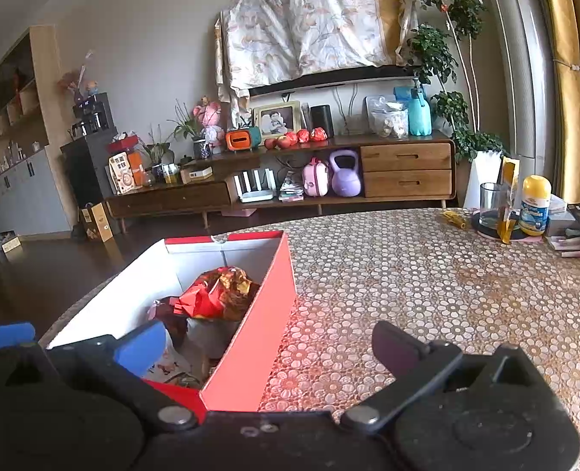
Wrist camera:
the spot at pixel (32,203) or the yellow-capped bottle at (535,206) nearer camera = The yellow-capped bottle at (535,206).
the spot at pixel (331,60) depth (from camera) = 1.62 metres.
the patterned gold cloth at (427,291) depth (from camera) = 0.43 metres.
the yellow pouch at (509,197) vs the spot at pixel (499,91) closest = The yellow pouch at (509,197).
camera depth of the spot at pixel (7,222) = 3.04 metres.
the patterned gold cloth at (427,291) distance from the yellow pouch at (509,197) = 0.25 metres.
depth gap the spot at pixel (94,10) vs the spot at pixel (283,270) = 1.49 metres.
